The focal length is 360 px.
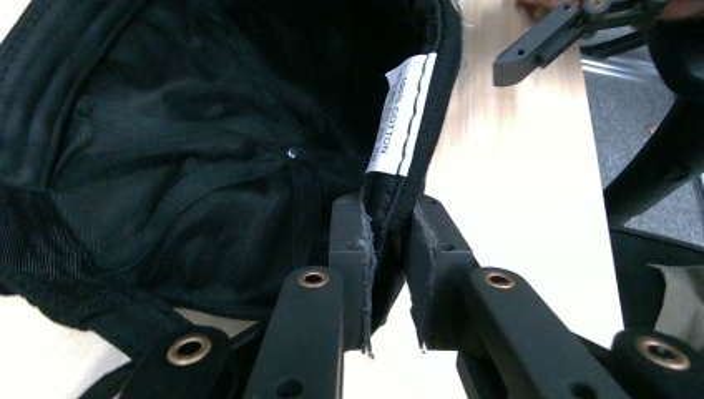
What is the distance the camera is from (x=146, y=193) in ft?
0.539

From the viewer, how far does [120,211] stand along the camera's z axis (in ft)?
0.517

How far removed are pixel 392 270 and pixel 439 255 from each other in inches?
0.95

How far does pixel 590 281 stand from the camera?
0.189 m

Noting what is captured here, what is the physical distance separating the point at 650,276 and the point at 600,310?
0.236 metres

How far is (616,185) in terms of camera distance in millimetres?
426

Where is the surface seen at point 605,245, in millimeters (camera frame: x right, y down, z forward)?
(140, 25, 198)

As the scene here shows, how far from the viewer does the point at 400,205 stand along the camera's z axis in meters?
0.095

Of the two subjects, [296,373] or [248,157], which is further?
[248,157]

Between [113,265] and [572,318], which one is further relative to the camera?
[572,318]

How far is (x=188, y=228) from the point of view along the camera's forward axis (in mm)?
162

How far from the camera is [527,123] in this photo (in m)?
0.228

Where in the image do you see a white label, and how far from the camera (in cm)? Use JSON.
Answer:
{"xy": [402, 113], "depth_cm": 9.7}

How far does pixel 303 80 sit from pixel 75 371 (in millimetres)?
171

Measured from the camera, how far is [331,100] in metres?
0.199

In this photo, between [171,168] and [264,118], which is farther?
[264,118]

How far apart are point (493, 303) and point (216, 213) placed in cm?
13.7

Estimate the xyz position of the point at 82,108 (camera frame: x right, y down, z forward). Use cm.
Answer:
(-12.5, -4.2, 16.6)
